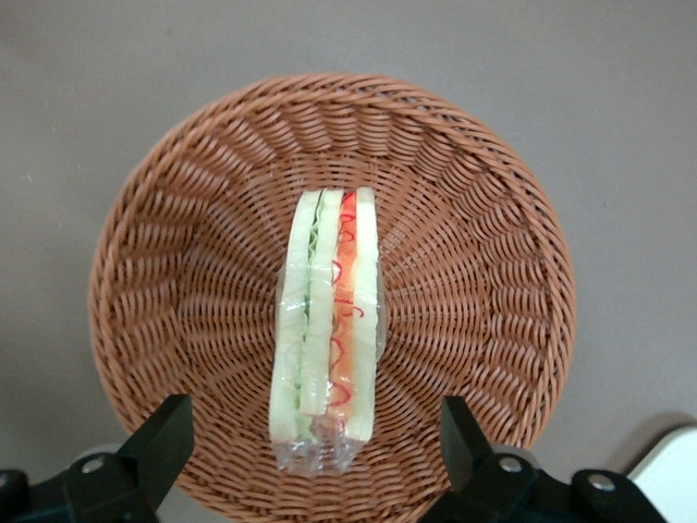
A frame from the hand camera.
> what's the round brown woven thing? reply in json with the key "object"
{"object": "wicker basket"}
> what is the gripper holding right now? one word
nothing
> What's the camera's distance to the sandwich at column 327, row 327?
207 mm
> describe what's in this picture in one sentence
a plastic-wrapped sandwich with green and orange-red fillings sits in a round brown wicker basket on a grey surface, with two black gripper fingers at the bottom of the view.
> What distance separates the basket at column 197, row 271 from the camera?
292 mm
